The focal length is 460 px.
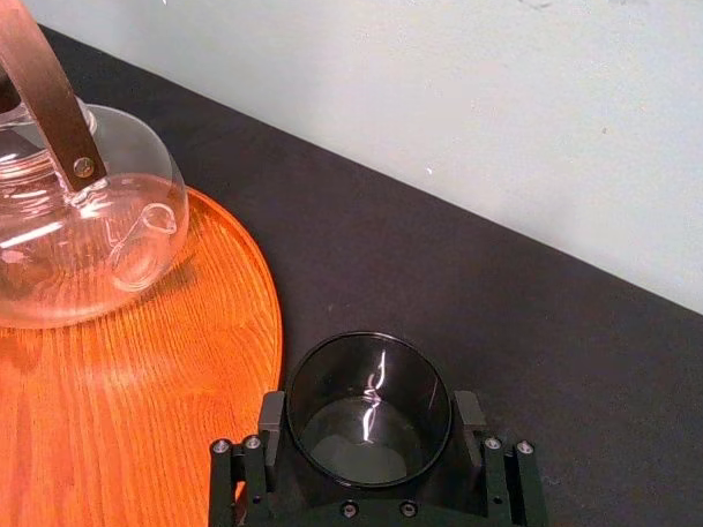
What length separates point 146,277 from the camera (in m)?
0.25

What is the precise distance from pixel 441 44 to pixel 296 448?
0.839 feet

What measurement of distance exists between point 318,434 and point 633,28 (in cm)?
25.3

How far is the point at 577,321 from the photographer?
10.95 inches

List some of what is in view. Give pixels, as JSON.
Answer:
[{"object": "glass", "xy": [368, 378]}]

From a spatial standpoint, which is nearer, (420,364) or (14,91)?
(420,364)

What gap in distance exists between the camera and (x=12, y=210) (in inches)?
8.43

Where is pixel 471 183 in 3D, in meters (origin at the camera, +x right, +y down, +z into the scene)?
(0.089, -0.059, 0.339)

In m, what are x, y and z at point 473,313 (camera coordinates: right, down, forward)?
(0.075, 0.031, 0.280)

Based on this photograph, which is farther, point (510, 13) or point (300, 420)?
point (510, 13)

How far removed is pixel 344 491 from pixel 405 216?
0.22 metres

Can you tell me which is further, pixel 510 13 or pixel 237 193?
pixel 237 193

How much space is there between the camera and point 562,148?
284 millimetres

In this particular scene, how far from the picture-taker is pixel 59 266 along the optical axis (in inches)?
8.90

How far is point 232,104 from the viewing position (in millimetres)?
447

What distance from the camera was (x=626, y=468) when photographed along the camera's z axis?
21.7 centimetres

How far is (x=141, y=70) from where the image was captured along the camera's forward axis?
1.634 feet

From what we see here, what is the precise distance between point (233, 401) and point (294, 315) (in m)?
0.07
